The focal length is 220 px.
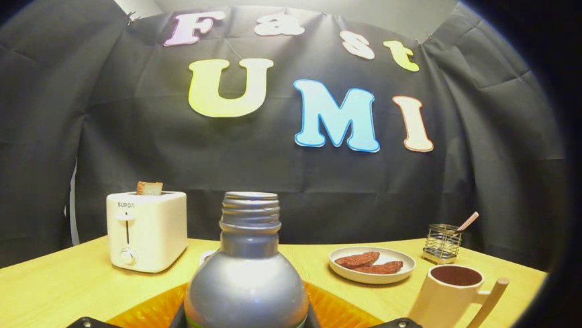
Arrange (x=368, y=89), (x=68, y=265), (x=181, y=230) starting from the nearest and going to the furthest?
(x=68, y=265), (x=181, y=230), (x=368, y=89)

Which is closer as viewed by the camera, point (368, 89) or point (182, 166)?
point (182, 166)

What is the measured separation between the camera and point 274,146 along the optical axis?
694 millimetres

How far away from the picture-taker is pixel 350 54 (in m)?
0.858

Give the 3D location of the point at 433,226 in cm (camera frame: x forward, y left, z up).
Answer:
(45.9, -38.0, -15.9)

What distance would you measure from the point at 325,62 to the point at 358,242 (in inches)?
30.99

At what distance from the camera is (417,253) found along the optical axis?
505 millimetres

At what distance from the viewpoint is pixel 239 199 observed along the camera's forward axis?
0.094m

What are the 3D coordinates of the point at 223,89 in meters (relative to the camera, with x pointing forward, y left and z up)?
(0.705, 0.217, 0.304)

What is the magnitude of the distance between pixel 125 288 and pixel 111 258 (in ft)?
0.359

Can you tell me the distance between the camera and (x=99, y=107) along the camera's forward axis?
0.595 meters

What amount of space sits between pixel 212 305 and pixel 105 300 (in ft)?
0.891

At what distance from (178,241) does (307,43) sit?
963 millimetres

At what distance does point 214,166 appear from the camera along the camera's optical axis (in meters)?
0.649

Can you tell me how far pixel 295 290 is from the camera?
3.38 inches

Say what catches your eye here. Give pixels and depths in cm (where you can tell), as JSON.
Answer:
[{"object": "white plate", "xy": [372, 273]}, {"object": "wire holder", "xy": [440, 243]}, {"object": "silver bottle", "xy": [244, 296], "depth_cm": 7.3}, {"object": "wooden table", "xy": [32, 296]}, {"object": "white toaster", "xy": [146, 230], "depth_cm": 29.5}, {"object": "cream cup", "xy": [445, 309]}]

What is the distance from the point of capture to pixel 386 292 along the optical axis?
0.965ft

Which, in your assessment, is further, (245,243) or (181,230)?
(181,230)
